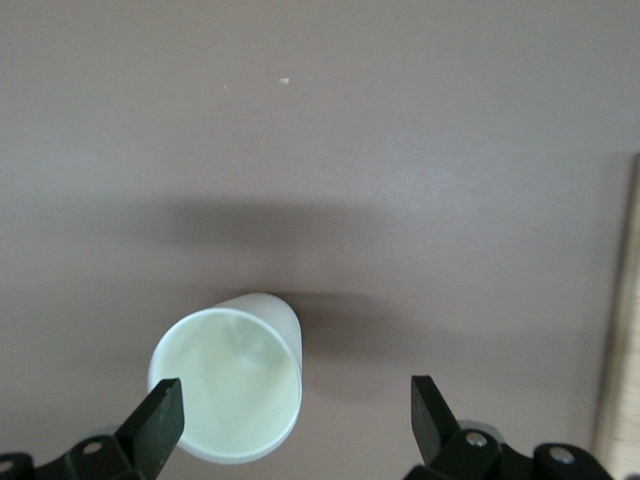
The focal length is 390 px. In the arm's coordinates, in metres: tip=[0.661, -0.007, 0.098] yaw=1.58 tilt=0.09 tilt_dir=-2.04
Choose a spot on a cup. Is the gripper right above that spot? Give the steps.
Cup: pixel (234, 352)
Going straight down, the gripper lands at: (316, 320)
Offset right in the image ≈ -0.053 m
Offset up in the image ≈ -0.019 m
Image right, in the arm's axes = (cos(yaw), sin(yaw)) = (cos(1.58), sin(1.58)) = (-0.009, 1.000)
Image up, in the arm's axes = (-sin(yaw), cos(yaw)) = (-1.000, -0.009)
Move = offset right · image right + offset up · image up = -0.053 · (-0.009, 1.000) + (-0.019) · (-1.000, -0.009) = (0.019, -0.053) m
New position = tip + move = (0.661, -0.007) + (0.019, -0.053) = (0.680, -0.060) m
Distance to move = √(0.019² + (-0.053)²) = 0.056 m
Lined up (within 0.02 m)? 0.056 ≥ 0.02, so no
